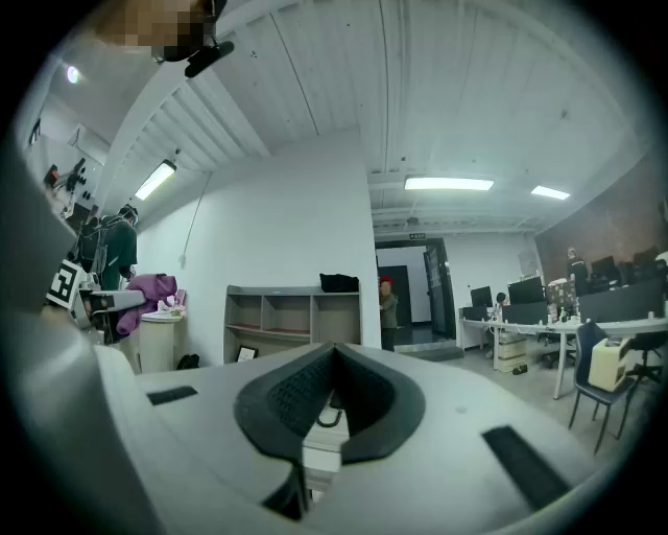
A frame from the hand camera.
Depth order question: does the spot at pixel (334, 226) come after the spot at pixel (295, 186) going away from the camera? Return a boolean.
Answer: False
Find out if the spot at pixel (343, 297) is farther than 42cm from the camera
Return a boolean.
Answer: True
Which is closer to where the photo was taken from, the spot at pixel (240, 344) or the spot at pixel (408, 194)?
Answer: The spot at pixel (240, 344)
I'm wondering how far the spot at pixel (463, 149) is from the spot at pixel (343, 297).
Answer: 230.5cm
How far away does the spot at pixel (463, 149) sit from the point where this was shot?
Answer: 137.7cm
